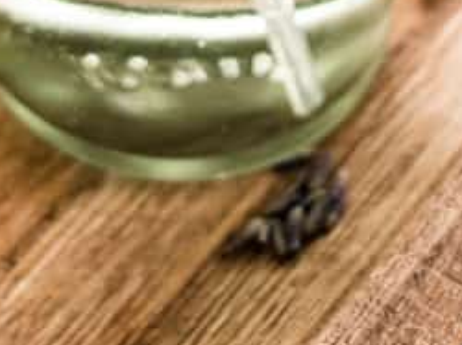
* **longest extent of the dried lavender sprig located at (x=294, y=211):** 1.6 centimeters
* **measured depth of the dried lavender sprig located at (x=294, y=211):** 45.2 centimeters
